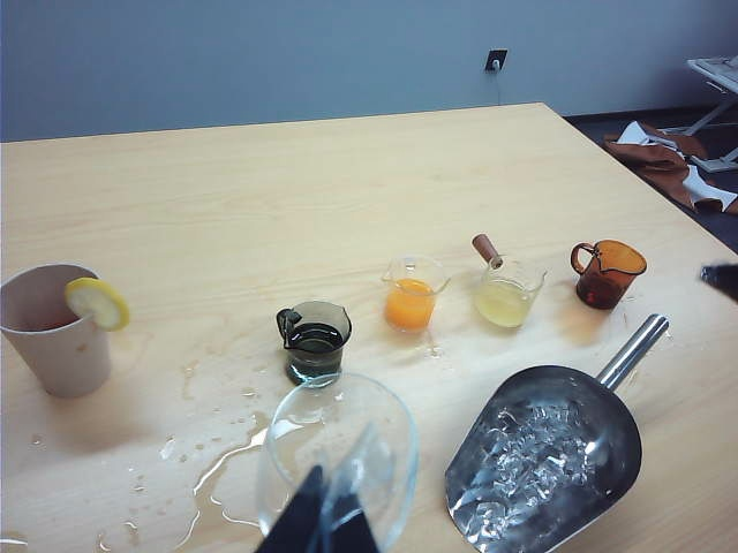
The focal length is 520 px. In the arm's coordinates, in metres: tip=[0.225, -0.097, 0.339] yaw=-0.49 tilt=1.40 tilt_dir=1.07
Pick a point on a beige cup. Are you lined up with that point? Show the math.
Beige cup: pixel (62, 346)
Spot straight below the gripper: below the image
Offset right in the image ~ -0.210 m
Offset up in the image ~ 0.217 m
Image right, in the arm's axes = (cos(yaw), sin(yaw)) = (cos(-0.49), sin(-0.49)) = (0.882, -0.471)
Image up, in the arm's axes = (-sin(yaw), cos(yaw)) = (0.471, 0.882)
Move = offset right * image right + offset up * image up = -0.210 * (0.882, -0.471) + 0.217 * (0.471, 0.882) = (-0.083, 0.290) m
Goal = tip + move = (0.225, -0.097) + (-0.083, 0.290) = (0.142, 0.193) m
Distance to move = sqrt((-0.083)**2 + 0.290**2) = 0.302 m
Lined up (within 0.02 m)? 0.302 >= 0.02, so no
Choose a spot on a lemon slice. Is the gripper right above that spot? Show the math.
Lemon slice: pixel (90, 296)
Spot straight below the gripper: below the image
Offset right in the image ~ -0.189 m
Offset up in the image ~ 0.235 m
Image right, in the arm's axes = (cos(yaw), sin(yaw)) = (cos(-0.49), sin(-0.49)) = (0.882, -0.471)
Image up, in the arm's axes = (-sin(yaw), cos(yaw)) = (0.471, 0.882)
Move = offset right * image right + offset up * image up = -0.189 * (0.882, -0.471) + 0.235 * (0.471, 0.882) = (-0.056, 0.296) m
Goal = tip + move = (0.225, -0.097) + (-0.056, 0.296) = (0.169, 0.199) m
Distance to move = sqrt((-0.056)**2 + 0.296**2) = 0.301 m
Lined up (within 0.02 m)? 0.301 >= 0.02, so no
